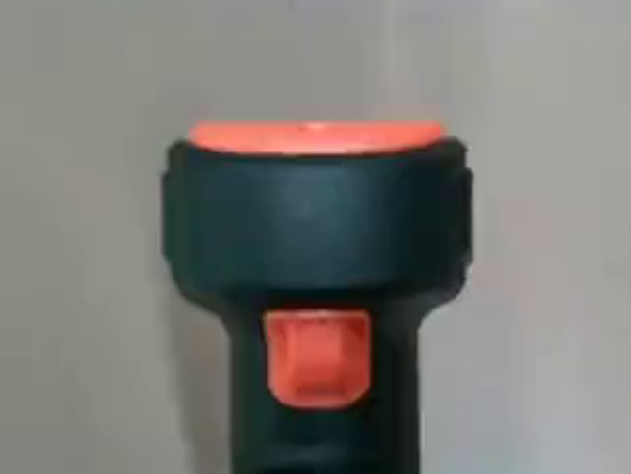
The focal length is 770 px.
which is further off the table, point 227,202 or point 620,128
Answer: point 227,202
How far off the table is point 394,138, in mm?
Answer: 123
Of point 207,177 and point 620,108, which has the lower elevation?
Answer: point 620,108
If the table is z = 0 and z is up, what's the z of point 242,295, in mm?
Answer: 130
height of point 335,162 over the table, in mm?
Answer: 129
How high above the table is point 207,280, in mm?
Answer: 129
